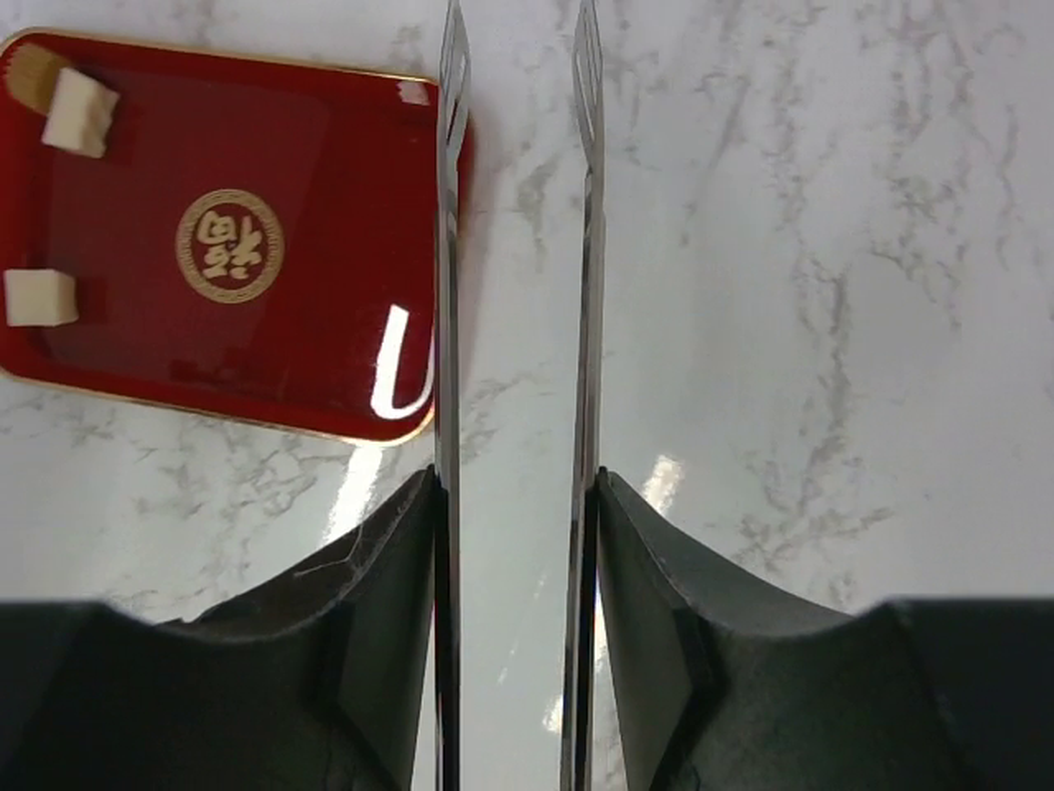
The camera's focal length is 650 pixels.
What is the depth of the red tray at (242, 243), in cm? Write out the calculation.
Actual size ≈ 16.7 cm
Edges: (193, 408), (238, 57)
Size in pixels = sqrt((238 - 193)^2 + (408 - 57)^2) = 354 px
Distance = focal length * actual size / size in pixels = 650 * 16.7 / 354 = 30.7 cm
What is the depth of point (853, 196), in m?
0.285
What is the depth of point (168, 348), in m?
0.325
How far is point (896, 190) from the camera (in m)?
0.283
